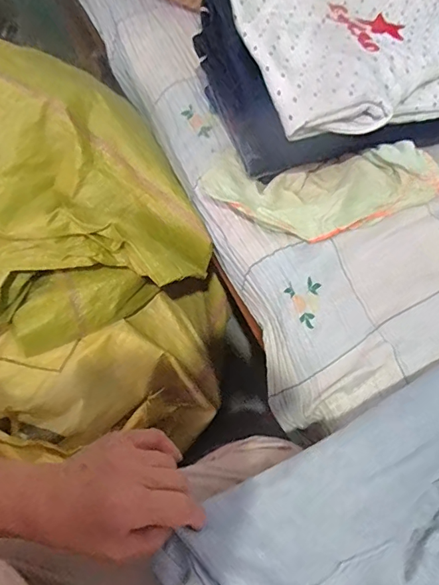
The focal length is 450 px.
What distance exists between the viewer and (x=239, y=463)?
43.3 cm

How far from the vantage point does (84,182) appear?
25.15 inches

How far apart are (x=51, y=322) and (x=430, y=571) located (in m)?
0.54

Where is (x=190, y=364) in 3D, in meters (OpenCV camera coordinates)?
(-0.047, 0.127, 0.757)

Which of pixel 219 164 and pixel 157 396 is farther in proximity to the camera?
pixel 157 396

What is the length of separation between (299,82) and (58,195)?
34.2 cm

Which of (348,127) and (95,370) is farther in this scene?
(95,370)

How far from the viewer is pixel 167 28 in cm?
73.5

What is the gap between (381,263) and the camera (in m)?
0.53

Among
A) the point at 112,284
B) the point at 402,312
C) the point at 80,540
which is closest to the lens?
the point at 80,540

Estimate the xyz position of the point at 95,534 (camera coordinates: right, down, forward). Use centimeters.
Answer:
(-8.0, 15.8, 27.6)

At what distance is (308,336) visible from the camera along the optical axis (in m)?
0.49

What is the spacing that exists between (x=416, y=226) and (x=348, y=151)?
12.7 centimetres

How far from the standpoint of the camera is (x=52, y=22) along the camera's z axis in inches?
47.49

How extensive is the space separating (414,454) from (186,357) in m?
0.45

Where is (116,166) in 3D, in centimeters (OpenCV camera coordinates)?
(-13.4, -16.1, 64.5)

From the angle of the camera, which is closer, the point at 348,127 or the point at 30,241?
the point at 348,127

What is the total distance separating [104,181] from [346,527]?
0.52 meters

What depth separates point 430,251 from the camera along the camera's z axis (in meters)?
0.53

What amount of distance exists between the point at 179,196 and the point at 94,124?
0.447ft

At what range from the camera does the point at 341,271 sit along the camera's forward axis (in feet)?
1.73

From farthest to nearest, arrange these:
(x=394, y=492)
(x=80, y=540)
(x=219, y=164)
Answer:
(x=219, y=164) → (x=394, y=492) → (x=80, y=540)

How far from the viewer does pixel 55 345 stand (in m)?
0.65
